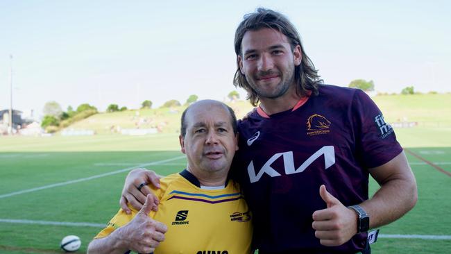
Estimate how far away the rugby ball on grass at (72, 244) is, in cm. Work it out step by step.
Endpoints: (60, 243), (81, 243)
Physical span: about 24.7 cm
Span in pixels = 81 - 60 = 21 px
Focal length: about 410 px
Depth = focal length * physical span / span in pixels = 410 * 24.7 / 21 = 482.2 cm
